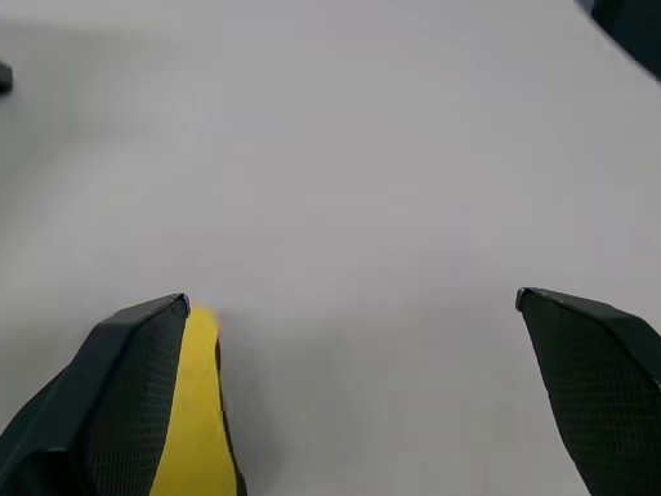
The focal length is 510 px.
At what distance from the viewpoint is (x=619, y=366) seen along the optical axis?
74mm

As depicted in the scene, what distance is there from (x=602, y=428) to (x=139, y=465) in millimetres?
70

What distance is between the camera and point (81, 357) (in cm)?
6.8

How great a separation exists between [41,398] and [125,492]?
0.70 inches

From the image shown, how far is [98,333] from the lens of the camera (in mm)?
73

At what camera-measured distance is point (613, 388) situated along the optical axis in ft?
0.247

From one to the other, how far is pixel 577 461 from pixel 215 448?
10.1 cm

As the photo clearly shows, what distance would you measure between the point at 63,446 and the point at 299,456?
130mm

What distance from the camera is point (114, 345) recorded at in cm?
7.0

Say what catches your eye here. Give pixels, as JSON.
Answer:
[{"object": "eraser", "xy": [191, 433]}]

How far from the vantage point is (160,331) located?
86 mm

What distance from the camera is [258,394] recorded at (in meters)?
0.186

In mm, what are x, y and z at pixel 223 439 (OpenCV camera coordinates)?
(-32, 58, 150)

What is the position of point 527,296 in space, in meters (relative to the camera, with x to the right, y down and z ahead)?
(0.040, 0.010, 0.106)

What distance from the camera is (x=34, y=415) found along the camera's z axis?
5.9 cm
